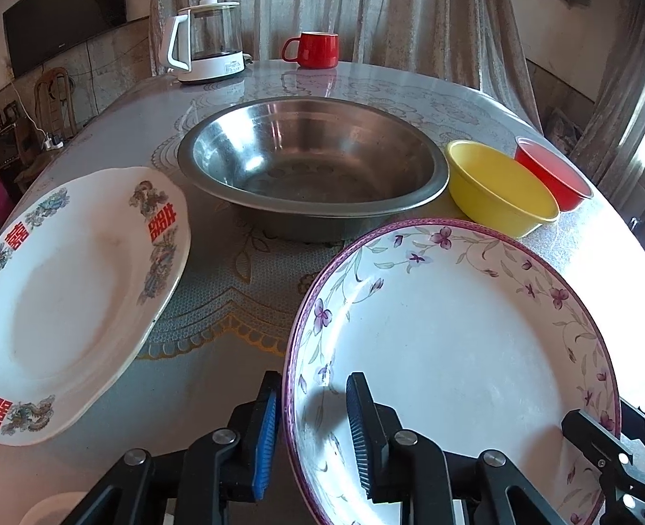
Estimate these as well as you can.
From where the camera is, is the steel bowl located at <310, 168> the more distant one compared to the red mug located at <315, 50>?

no

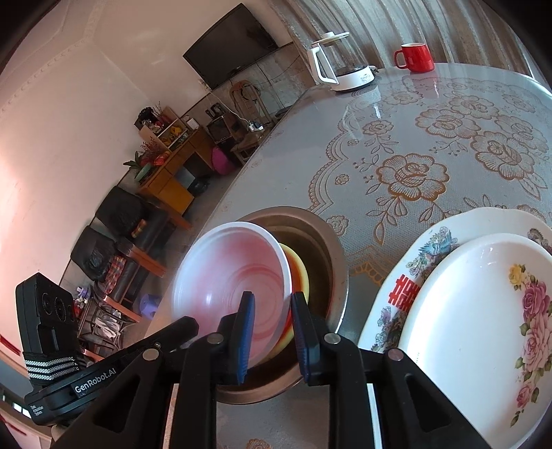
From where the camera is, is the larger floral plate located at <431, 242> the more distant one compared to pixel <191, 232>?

no

